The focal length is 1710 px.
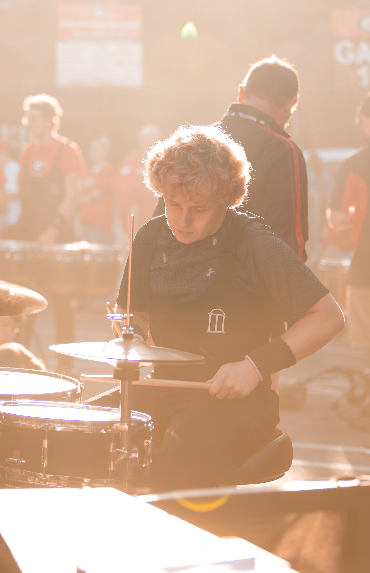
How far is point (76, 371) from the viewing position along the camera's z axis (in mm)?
12294

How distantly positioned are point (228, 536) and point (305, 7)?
24.4 m

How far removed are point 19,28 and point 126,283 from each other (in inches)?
857

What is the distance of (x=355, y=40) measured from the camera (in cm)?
2196

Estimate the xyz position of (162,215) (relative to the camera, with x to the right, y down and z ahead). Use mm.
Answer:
(-80, -249, 5953)

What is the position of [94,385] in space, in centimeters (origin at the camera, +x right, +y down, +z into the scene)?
(-63, 69, 1200)

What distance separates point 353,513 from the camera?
2252mm

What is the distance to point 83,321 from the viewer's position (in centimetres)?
1724

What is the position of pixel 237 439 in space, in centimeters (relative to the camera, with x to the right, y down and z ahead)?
(14, 42, 467)

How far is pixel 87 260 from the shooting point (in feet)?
39.9

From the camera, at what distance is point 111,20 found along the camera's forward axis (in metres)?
22.9

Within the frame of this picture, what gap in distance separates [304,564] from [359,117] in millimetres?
7861

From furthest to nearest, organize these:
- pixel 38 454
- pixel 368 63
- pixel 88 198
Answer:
pixel 368 63 > pixel 88 198 > pixel 38 454

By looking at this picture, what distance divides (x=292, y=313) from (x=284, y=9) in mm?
21618

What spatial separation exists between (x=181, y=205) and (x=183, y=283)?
0.93 ft

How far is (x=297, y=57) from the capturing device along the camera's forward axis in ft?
85.4

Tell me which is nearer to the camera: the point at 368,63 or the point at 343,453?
the point at 343,453

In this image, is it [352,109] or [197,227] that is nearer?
[197,227]

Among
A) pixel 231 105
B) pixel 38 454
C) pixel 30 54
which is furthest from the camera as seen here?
pixel 30 54

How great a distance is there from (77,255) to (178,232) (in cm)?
707

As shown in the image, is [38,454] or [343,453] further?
[343,453]

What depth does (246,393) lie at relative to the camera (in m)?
4.58

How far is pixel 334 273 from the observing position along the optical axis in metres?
11.1
